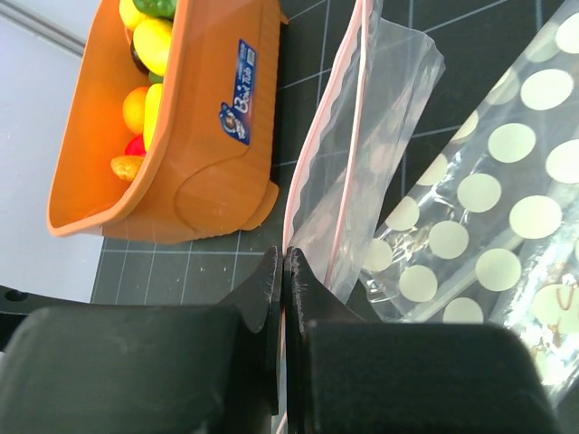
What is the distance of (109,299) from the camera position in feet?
2.098

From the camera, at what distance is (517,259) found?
23.2 centimetres

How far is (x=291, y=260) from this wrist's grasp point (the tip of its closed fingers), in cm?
2.4

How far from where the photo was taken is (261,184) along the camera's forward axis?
1.255ft

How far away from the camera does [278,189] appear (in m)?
0.413

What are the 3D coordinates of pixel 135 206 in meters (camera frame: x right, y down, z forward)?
(-0.130, -0.008, 0.296)

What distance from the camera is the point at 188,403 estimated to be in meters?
0.029

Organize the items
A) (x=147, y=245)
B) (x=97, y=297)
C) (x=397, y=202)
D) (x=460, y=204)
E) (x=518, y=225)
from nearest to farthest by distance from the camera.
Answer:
(x=518, y=225), (x=460, y=204), (x=397, y=202), (x=147, y=245), (x=97, y=297)

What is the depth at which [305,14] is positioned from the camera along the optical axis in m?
0.462

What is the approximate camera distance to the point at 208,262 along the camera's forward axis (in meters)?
0.472

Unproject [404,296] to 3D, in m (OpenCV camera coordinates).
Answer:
(0.090, 0.063, 0.280)

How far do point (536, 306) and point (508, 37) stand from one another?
21.0cm

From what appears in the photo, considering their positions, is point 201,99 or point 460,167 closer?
point 460,167

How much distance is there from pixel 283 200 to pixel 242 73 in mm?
144

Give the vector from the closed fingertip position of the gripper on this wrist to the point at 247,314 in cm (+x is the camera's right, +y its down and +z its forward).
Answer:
(-0.7, 0.4, -7.1)

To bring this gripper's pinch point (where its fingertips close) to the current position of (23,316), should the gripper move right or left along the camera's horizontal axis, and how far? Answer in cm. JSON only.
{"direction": "left", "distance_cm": 13.1}

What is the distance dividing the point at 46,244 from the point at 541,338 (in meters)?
0.785

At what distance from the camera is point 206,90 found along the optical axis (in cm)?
32.9

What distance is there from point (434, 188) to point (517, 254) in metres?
0.075

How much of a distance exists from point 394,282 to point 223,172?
0.610 feet

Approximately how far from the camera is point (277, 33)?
44.2 centimetres

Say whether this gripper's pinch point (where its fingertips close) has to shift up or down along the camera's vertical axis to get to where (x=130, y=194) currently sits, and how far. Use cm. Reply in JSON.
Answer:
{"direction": "up", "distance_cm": 3.5}

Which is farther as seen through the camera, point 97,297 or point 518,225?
point 97,297

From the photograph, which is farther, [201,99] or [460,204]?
[201,99]

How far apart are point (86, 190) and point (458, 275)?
45.3 centimetres

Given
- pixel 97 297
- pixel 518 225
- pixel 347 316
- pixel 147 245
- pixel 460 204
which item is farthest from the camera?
pixel 97 297

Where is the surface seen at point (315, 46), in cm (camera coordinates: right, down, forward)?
(3.0, -20.9, 43.3)
